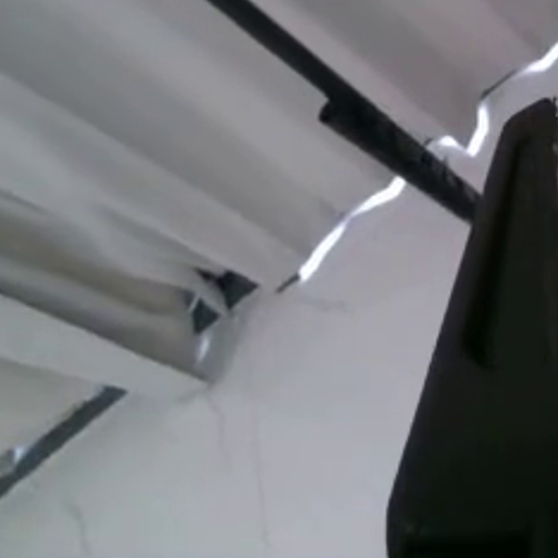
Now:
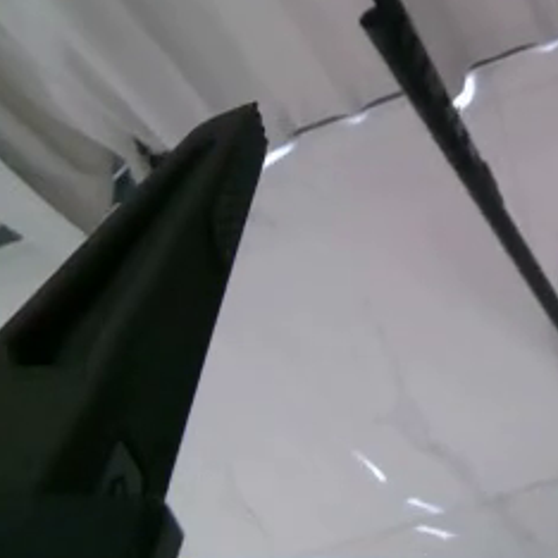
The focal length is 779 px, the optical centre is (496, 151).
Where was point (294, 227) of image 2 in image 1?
[362, 302]
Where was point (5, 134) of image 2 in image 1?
[78, 303]
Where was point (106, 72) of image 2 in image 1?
[146, 218]
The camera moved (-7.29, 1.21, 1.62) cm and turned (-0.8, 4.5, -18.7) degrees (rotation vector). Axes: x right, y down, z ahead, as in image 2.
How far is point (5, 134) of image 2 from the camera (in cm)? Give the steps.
Match in image 1: (78, 303)
Lens distortion: too large to triangulate
Depth by eye ≈ 146.5 cm
